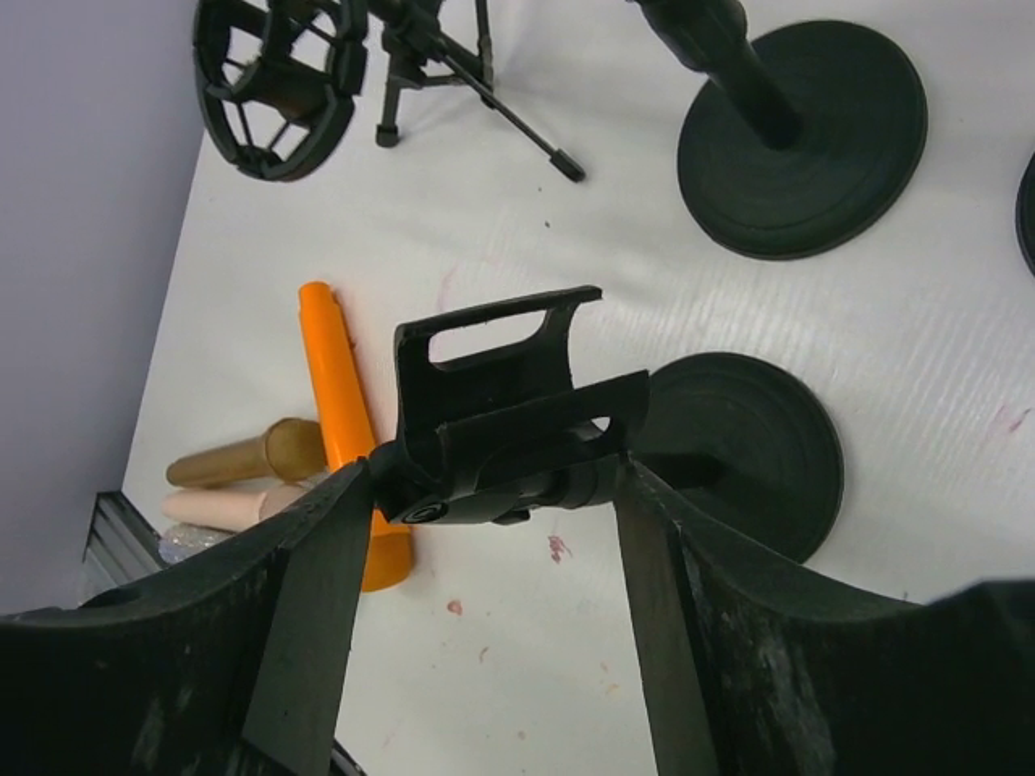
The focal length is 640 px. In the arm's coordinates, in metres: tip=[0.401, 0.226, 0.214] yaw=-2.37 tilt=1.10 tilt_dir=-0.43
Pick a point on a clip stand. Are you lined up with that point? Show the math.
Clip stand: at (802, 136)
Going straight down, the gripper lands at: (496, 475)
Error right in the image ≈ 0.040 m
Error up in the image ≈ 0.147 m
Image right, in the arm's axes = (cos(yaw), sin(yaw)) = (cos(-2.37), sin(-2.37)) = (-0.717, -0.697)
Image up, in the arm's axes = (-sin(yaw), cos(yaw)) = (0.697, -0.717)
Move = error right × image right + error up × image up = 0.040 × (-0.717, -0.697) + 0.147 × (0.697, -0.717) = (0.074, -0.133) m
Goal = tip + move = (0.401, 0.226) + (0.074, -0.133) = (0.475, 0.093) m
Length of the move = √(0.074² + (-0.133)²) = 0.152 m
Lined up (within 0.02 m)? 0.152 ≥ 0.02, so no
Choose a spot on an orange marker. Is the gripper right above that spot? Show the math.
Orange marker: at (346, 427)
Going straight down, the gripper lands at: (496, 475)
Error right in the image ≈ -0.266 m
Error up in the image ≈ 0.028 m
Image right, in the arm's axes = (cos(yaw), sin(yaw)) = (cos(-2.37), sin(-2.37)) = (-0.717, -0.697)
Image up, in the arm's axes = (-sin(yaw), cos(yaw)) = (0.697, -0.717)
Move = error right × image right + error up × image up = -0.266 × (-0.717, -0.697) + 0.028 × (0.697, -0.717) = (0.210, 0.165) m
Goal = tip + move = (0.401, 0.226) + (0.210, 0.165) = (0.611, 0.391) m
Length of the move = √(0.210² + 0.165²) = 0.267 m
Lined up (within 0.02 m)? 0.267 ≥ 0.02, so no
